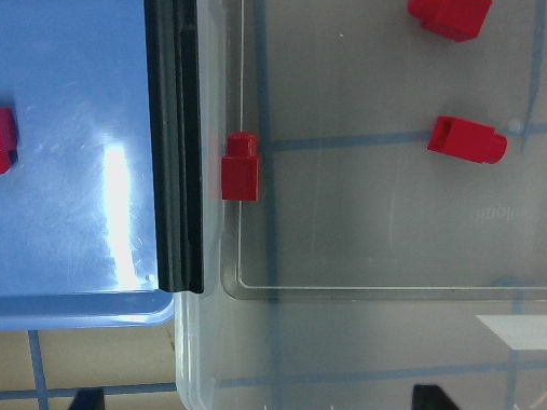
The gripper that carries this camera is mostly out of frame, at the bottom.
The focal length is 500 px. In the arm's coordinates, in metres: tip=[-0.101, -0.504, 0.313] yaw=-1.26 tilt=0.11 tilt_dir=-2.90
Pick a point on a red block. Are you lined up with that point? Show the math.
Red block: pixel (452, 11)
Going straight down, the gripper lands at: (232, 207)
Gap right in the image ≈ 0.177 m
Gap up in the image ≈ 0.164 m
Image right, in the arm's axes = (cos(yaw), sin(yaw)) = (cos(-1.26), sin(-1.26)) = (0.306, -0.952)
Image up, in the arm's axes = (-sin(yaw), cos(yaw)) = (0.952, 0.306)
Move = gap right × image right + gap up × image up = 0.177 × (0.306, -0.952) + 0.164 × (0.952, 0.306) = (0.210, -0.118) m
Goal = tip + move = (-0.101, -0.504) + (0.210, -0.118) = (0.109, -0.622) m
Length of the move = √(0.210² + (-0.118)²) = 0.241 m
Lined up (within 0.02 m)? 0.241 ≥ 0.02, so no
